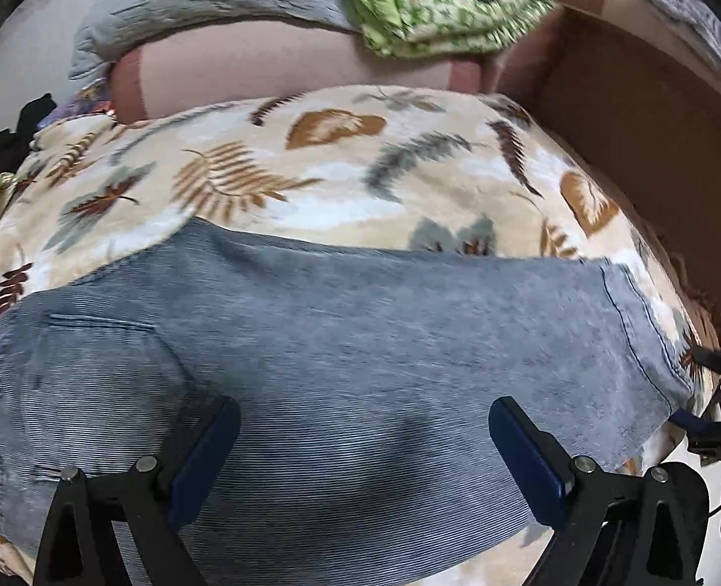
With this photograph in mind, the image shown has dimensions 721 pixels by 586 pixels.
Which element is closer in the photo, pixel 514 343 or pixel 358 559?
pixel 358 559

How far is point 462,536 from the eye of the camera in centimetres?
11.6

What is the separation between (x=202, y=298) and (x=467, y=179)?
0.858 feet

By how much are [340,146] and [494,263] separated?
22.1 centimetres

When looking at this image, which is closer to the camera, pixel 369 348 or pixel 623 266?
pixel 369 348

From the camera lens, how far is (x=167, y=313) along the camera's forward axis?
6.85 inches

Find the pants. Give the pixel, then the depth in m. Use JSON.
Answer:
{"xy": [313, 349], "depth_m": 0.170}

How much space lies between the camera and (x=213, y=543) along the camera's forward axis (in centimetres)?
9.8

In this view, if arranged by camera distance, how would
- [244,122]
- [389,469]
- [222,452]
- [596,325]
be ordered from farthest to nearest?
[244,122] > [596,325] > [389,469] > [222,452]

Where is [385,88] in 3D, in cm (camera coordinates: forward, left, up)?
(50.1, -4.7, 39.5)

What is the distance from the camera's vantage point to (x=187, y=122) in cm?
37.1

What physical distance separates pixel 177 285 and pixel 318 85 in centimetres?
49.3

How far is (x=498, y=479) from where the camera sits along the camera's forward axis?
13.7 cm

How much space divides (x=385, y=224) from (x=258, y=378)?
0.163m

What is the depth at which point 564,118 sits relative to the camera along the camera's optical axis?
50.7 cm

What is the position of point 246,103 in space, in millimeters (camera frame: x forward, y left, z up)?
(426, 191, 322)

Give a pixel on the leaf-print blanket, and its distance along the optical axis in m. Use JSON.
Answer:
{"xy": [313, 168], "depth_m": 0.302}

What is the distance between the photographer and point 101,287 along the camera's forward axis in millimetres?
172

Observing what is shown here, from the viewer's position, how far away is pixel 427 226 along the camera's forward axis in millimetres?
262
